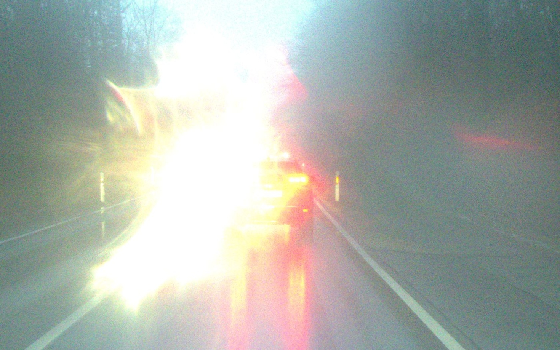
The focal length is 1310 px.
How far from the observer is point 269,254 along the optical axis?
24.2 metres

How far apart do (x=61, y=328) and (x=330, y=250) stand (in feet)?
43.6

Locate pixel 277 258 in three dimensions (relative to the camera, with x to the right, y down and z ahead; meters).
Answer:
(-0.05, 1.53, 24.10)

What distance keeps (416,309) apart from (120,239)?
3251 centimetres

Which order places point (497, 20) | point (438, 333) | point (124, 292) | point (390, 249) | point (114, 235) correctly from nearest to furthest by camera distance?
point (438, 333) < point (124, 292) < point (390, 249) < point (114, 235) < point (497, 20)

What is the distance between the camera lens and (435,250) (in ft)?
77.0

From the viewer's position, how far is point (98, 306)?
13582 mm

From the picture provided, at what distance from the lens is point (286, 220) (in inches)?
948

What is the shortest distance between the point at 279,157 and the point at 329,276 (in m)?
2.38

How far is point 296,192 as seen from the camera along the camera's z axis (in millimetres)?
23994

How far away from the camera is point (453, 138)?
6241 centimetres

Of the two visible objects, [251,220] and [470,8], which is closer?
[251,220]

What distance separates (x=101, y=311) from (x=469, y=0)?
43.4 m

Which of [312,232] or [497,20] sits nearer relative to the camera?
[312,232]

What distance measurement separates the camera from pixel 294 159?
24.0 meters

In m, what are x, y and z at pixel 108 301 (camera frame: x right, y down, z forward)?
(-1.82, 1.34, 13.92)

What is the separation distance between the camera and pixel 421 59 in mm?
61638

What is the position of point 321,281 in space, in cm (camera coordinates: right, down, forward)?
(76, 195, 2405)

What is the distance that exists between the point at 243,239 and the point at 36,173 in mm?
38775

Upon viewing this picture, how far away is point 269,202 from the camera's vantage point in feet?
78.5

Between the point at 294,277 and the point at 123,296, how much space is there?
9.63 meters

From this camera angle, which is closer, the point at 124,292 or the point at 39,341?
the point at 39,341

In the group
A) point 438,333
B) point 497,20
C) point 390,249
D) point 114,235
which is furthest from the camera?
point 497,20
